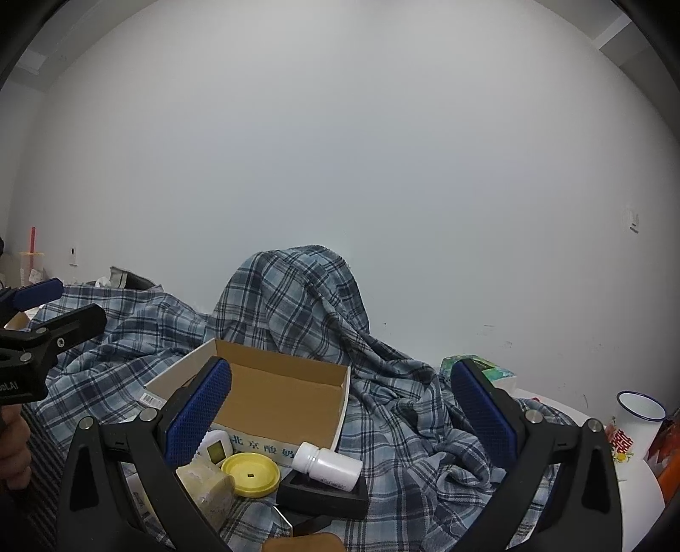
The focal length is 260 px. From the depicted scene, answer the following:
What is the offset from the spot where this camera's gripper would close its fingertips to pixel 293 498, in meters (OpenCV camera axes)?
(-0.034, 0.123, 0.015)

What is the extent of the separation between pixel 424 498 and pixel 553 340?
0.61m

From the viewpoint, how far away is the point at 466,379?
0.09m

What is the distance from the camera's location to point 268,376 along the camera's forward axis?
39.5 cm

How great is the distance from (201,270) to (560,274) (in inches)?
35.63

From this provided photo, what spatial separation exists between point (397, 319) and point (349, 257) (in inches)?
6.47

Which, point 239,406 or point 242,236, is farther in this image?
point 242,236

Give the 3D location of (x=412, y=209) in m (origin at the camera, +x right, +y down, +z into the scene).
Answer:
(0.156, -0.158, 0.519)

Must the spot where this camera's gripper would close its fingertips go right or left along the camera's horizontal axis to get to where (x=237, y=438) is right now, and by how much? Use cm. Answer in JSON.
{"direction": "left", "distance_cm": 10.4}

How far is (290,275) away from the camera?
0.41 metres

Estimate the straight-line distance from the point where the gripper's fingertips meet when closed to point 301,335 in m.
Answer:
0.28

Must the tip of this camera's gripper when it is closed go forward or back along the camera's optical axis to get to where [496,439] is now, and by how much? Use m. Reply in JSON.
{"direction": "back", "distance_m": 0.067}

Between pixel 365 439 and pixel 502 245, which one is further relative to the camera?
pixel 502 245

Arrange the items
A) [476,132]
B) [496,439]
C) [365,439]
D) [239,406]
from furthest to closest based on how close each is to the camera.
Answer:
[476,132] → [239,406] → [365,439] → [496,439]

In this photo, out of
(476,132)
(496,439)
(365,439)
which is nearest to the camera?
(496,439)

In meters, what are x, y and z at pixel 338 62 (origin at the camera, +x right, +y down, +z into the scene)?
(0.000, -0.560, 0.485)

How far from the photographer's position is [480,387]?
82 millimetres

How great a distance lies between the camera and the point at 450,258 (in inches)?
20.62

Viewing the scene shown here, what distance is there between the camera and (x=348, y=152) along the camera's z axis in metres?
0.52

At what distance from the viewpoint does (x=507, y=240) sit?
50.7cm

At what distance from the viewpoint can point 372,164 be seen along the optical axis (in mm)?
515

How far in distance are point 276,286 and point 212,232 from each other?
277 millimetres

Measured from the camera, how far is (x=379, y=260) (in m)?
0.54

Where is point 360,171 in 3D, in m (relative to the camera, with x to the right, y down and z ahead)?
(0.047, -0.240, 0.519)

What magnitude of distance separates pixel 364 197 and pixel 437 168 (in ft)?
0.58

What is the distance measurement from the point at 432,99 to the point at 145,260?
0.84 metres

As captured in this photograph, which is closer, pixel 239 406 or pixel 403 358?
pixel 239 406
